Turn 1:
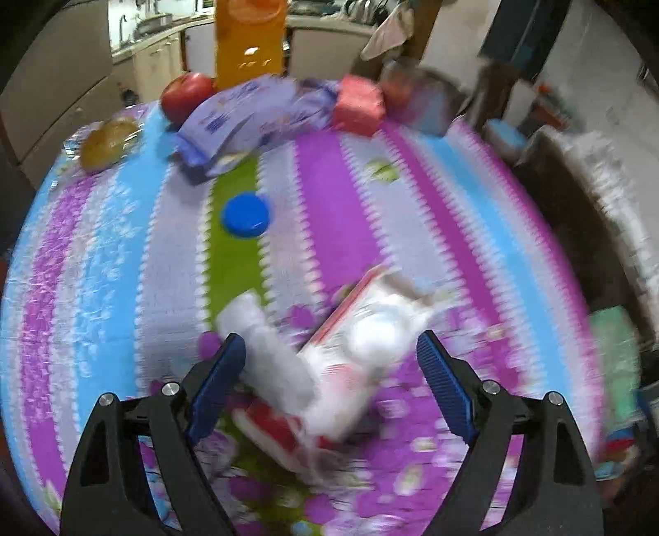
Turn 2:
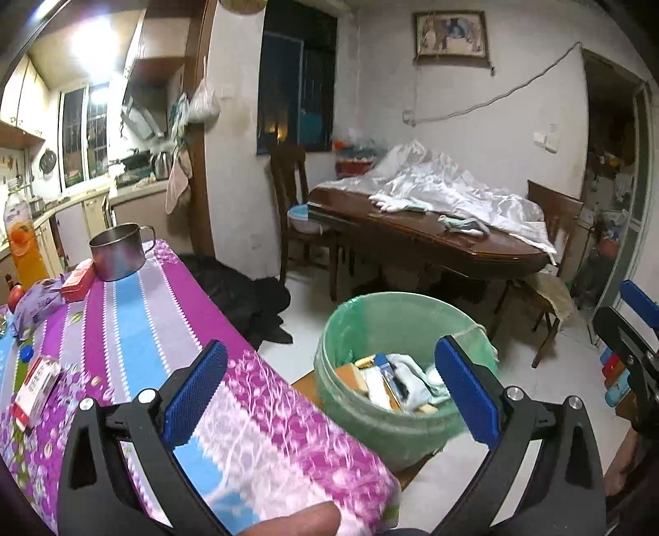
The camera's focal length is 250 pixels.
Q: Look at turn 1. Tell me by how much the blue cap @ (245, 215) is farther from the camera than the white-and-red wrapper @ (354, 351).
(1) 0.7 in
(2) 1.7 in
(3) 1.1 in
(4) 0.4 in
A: (2)
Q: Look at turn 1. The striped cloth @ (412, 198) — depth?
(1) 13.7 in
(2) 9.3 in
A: (2)
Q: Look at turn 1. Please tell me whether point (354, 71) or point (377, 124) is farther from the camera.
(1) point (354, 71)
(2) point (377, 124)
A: (1)
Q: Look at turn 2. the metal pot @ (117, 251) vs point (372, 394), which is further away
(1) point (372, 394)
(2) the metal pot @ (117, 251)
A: (2)
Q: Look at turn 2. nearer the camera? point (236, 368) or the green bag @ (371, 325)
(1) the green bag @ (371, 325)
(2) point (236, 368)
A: (2)
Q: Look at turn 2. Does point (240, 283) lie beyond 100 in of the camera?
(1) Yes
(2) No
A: (2)
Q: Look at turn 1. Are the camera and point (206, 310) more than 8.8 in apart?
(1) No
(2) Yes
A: (1)
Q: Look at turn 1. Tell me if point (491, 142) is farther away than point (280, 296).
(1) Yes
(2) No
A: (1)
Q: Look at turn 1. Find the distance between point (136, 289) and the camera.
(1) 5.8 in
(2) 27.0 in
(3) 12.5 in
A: (1)
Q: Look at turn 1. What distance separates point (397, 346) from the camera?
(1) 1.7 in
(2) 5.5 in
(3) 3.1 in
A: (2)
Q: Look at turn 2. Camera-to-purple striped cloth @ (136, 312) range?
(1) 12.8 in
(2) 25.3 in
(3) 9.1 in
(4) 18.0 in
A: (1)
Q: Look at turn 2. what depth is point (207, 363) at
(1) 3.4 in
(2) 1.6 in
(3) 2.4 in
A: (1)
